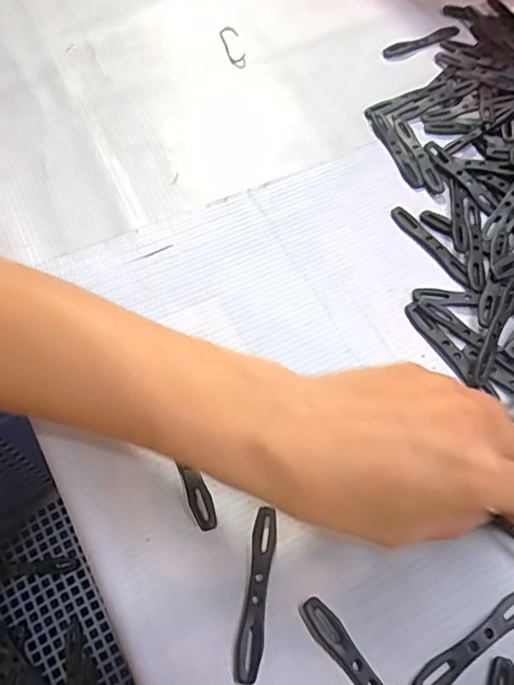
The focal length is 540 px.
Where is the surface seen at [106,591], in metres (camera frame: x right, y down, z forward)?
(-0.067, 0.110, 0.239)

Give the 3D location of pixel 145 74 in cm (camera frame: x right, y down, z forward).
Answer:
(-8.1, -19.4, 38.7)

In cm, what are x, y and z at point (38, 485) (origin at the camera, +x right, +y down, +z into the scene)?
(-15.8, 10.4, 39.0)

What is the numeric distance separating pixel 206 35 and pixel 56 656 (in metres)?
0.457

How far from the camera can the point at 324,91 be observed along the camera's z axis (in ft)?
1.294

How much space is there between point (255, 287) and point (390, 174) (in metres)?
0.124

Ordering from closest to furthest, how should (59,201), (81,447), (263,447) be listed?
(263,447), (81,447), (59,201)

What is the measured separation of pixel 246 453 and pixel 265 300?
0.134 metres

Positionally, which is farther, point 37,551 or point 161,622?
point 37,551

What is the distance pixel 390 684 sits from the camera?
0.221 m

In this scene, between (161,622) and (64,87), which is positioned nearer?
(161,622)

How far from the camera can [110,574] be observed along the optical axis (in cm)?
24.1

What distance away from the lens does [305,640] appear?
0.229 metres

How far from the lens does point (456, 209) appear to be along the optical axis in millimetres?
333

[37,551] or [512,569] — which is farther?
[37,551]

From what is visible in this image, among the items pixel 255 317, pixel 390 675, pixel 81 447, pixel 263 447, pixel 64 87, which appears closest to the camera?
pixel 263 447

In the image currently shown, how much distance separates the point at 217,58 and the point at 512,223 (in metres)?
0.242

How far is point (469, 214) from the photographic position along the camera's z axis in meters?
0.332

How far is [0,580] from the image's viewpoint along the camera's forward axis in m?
0.378

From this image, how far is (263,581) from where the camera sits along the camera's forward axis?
0.237m

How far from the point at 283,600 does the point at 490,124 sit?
0.326m

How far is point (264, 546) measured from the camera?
0.801ft

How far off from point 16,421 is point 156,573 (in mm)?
145
